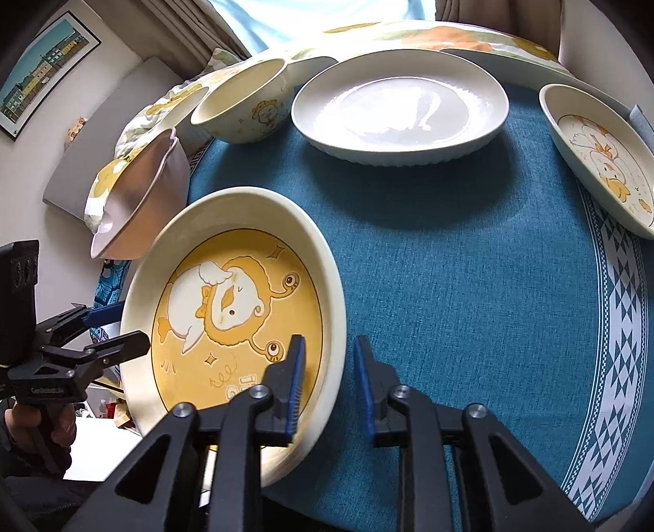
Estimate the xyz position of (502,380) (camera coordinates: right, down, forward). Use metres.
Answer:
(0.085, 0.054, 0.091)

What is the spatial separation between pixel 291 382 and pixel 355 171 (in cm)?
14.0

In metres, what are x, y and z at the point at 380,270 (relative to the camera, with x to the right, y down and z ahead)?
(0.029, 0.003, 0.135)

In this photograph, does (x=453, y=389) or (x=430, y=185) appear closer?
(x=453, y=389)

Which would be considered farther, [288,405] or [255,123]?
[255,123]

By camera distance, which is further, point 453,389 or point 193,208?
point 193,208

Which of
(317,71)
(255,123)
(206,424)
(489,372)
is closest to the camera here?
(206,424)

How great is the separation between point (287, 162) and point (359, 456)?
0.687 feet

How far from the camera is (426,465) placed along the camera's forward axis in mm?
43

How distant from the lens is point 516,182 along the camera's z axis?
0.123 meters

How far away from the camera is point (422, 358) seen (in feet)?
0.361

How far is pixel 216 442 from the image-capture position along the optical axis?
6.1 centimetres

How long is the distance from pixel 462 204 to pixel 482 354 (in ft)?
0.280

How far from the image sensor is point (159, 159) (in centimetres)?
23.9

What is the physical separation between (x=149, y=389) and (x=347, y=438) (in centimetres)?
15.6

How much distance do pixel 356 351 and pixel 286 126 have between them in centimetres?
21.4

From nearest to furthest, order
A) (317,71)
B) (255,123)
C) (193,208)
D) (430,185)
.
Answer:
(430,185) < (193,208) < (255,123) < (317,71)

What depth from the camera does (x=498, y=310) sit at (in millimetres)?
105

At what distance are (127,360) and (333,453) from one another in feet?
0.464

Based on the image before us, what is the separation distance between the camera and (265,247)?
0.157 meters

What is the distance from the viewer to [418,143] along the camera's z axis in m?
0.155

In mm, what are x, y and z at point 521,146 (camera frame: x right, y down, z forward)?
(144, -91, 130)

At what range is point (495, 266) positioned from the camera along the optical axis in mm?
113
